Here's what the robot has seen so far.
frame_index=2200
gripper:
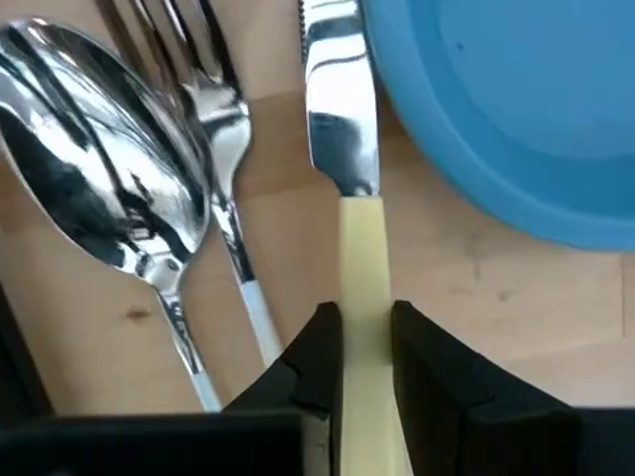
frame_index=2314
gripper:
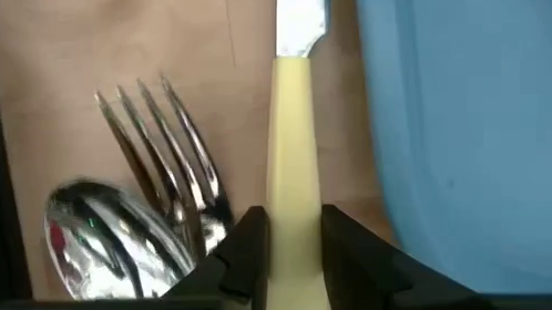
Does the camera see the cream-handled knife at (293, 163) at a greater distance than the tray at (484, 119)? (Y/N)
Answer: N
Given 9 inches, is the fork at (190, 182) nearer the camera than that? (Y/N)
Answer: Y
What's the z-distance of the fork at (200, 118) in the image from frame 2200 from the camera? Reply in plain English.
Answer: Its depth is about 4.5 inches.
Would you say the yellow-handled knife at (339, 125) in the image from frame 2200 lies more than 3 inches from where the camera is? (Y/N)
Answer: Y
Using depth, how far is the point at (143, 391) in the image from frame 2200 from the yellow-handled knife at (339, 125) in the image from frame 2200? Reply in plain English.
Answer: Just about 4.0 inches.
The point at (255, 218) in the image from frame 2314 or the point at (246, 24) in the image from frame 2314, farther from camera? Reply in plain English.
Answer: The point at (246, 24) in the image from frame 2314.
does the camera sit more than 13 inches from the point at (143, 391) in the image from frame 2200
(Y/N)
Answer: N
